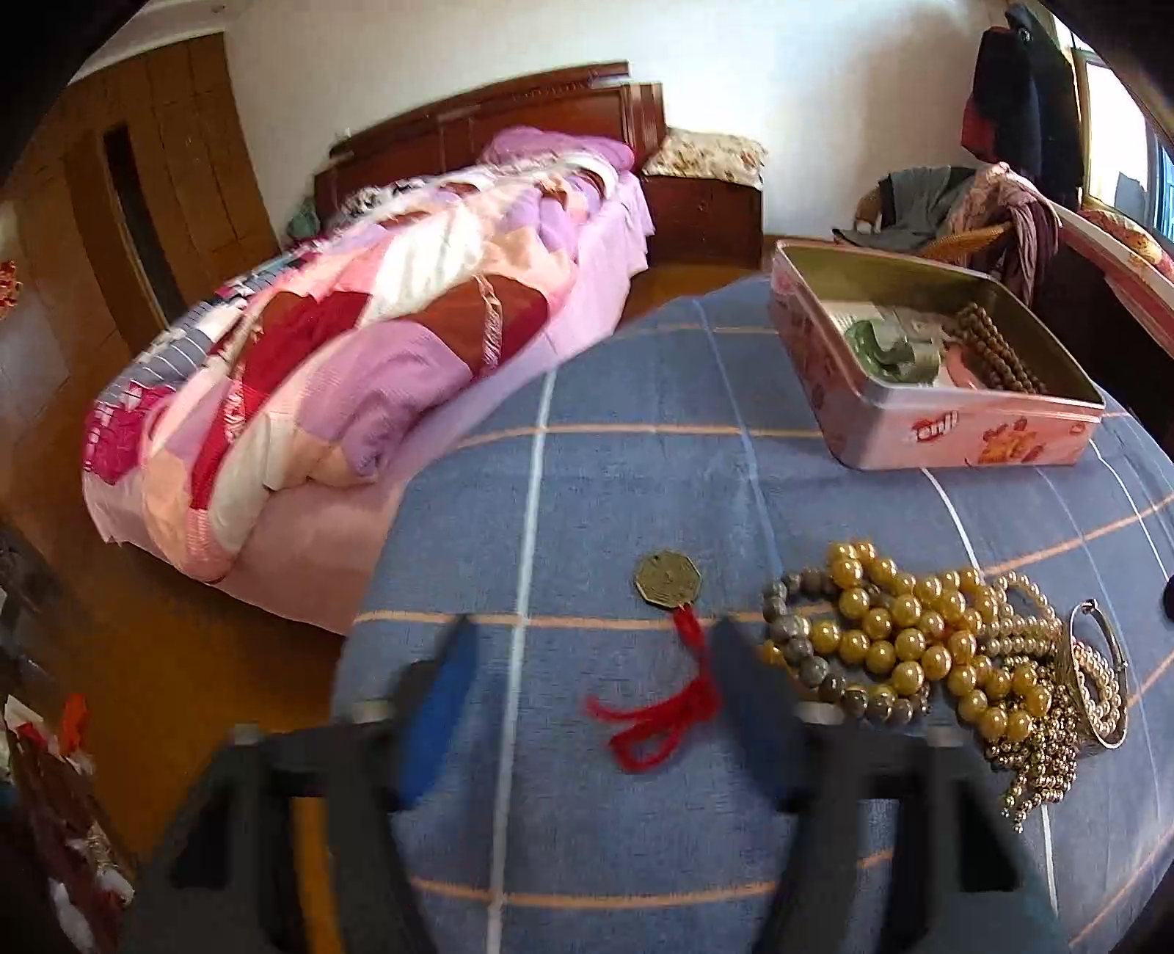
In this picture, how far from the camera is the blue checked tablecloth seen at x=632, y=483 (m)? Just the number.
0.18
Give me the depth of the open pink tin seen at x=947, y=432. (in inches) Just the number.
6
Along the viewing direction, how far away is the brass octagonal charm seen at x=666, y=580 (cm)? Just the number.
15
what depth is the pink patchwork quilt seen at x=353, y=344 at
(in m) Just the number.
0.42
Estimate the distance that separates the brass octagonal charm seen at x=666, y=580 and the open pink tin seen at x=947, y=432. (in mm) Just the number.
143
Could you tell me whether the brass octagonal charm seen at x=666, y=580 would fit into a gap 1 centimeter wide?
nope
